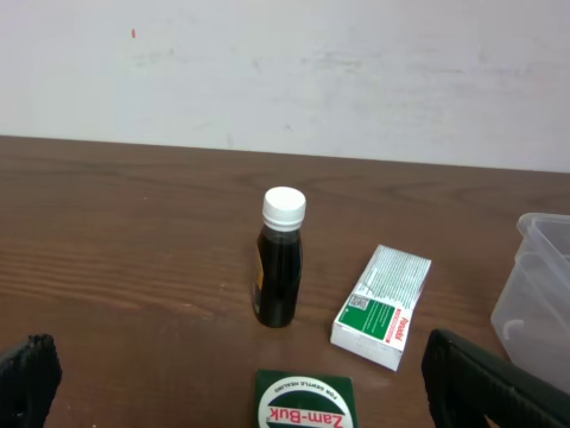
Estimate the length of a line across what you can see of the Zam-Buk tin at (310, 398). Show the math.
Physical span ≈ 6.2 cm
Edge pixels: (255, 398), (354, 398)
Apparent span = 354 − 255 = 99 px
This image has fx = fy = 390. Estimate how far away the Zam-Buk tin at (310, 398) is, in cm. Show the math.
Depth = focal length × physical span ÷ apparent span = 390 × 6.2 ÷ 99 = 24.4 cm
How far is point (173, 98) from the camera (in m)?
0.583
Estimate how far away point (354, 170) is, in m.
0.571
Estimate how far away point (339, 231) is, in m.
0.436
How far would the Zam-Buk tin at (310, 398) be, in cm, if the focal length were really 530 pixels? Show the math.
Depth = focal length × physical span ÷ apparent span = 530 × 6.2 ÷ 99 = 33.2 cm
